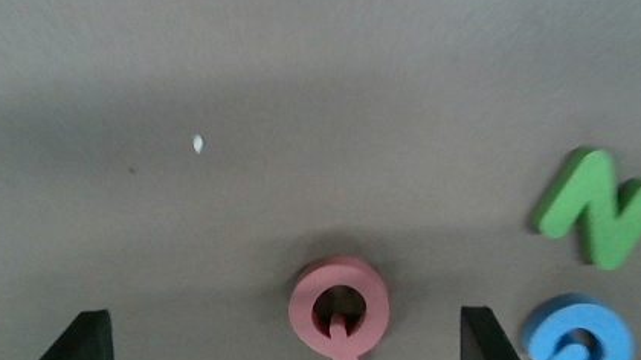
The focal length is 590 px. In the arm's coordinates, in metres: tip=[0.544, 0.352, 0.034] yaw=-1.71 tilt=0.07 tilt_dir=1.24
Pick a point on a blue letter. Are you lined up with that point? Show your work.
Blue letter: pixel (577, 342)
Spot straight below the gripper: (298, 276)
Offset right in the picture ≈ 0.091 m
Offset up in the picture ≈ -0.023 m
Picture right, in the arm's axes = (cos(yaw), sin(yaw)) = (cos(-1.71), sin(-1.71)) = (-0.139, -0.990)
Picture up, in the arm's axes = (-sin(yaw), cos(yaw)) = (0.990, -0.139)
Move = offset right · picture right + offset up · picture up = 0.091 · (-0.139, -0.990) + (-0.023) · (0.990, -0.139) = (-0.035, -0.087) m
Target = tip + move = (0.544, 0.352) + (-0.035, -0.087) = (0.509, 0.265) m
Distance to move = √((-0.035)² + (-0.087)²) = 0.094 m
Lined up (within 0.02 m)? 0.094 ≥ 0.02, so no
